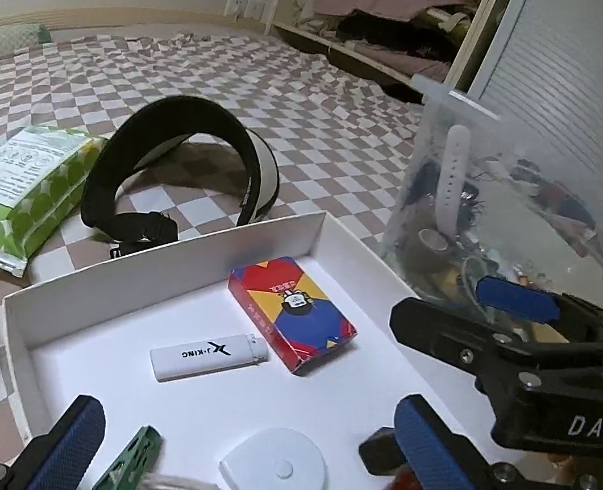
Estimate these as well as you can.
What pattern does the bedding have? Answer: It has a checkered pattern of light and brownish-grey squares.
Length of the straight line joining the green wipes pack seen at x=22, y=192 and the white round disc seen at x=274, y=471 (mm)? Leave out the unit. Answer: 274
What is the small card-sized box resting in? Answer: It is resting in a shallow white box or tray.
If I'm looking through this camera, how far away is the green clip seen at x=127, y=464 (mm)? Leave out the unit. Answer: 131
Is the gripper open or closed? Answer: The gripper is open, with its fingers spread apart.
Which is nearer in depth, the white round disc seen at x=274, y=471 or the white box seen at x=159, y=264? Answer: white round disc
